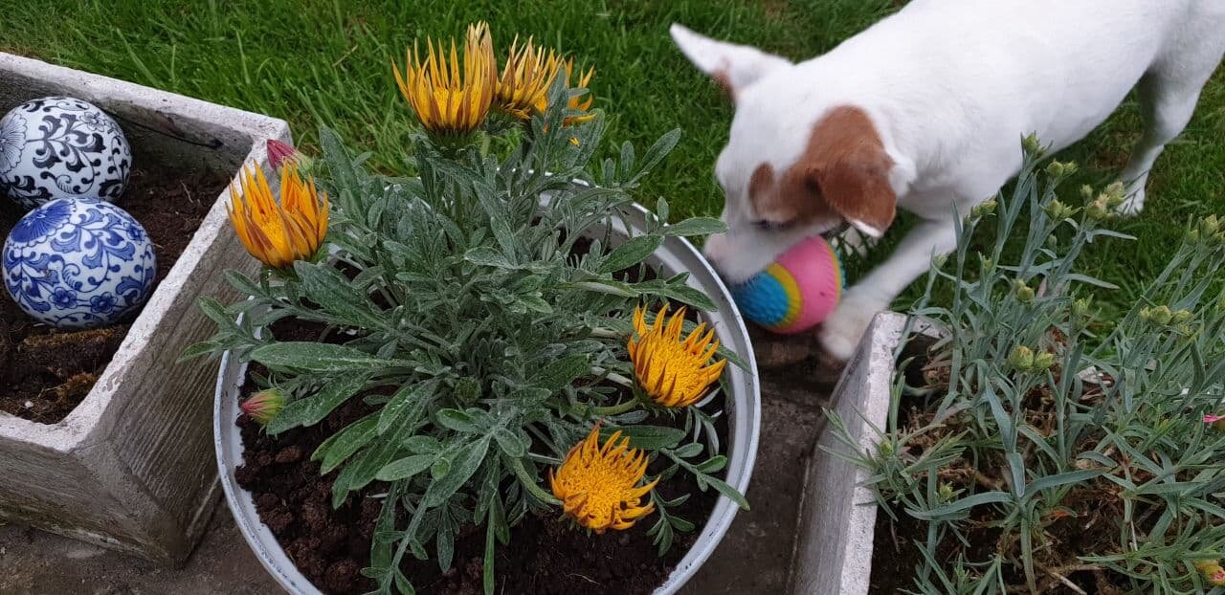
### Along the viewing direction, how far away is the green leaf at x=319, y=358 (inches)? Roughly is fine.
Maybe 21 inches.

